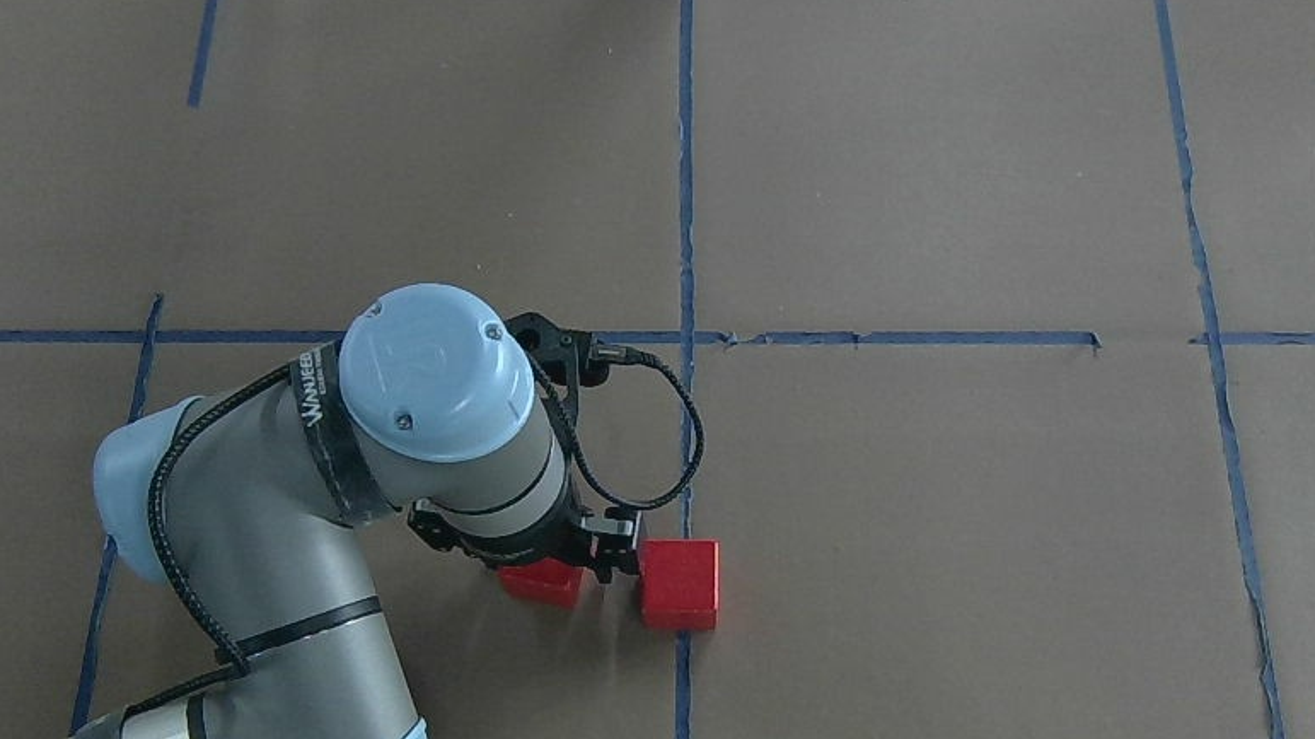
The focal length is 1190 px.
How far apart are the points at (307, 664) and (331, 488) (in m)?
0.08
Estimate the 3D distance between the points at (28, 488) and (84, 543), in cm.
6.7
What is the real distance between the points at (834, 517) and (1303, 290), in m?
0.41
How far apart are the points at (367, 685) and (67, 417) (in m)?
0.48
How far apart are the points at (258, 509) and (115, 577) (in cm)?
38.1
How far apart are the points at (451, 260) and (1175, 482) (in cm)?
56.6
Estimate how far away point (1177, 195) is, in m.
0.94
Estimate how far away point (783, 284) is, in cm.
91.1
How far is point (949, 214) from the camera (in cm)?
93.7
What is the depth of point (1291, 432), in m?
0.87
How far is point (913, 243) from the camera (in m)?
0.93
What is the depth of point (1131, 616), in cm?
82.5
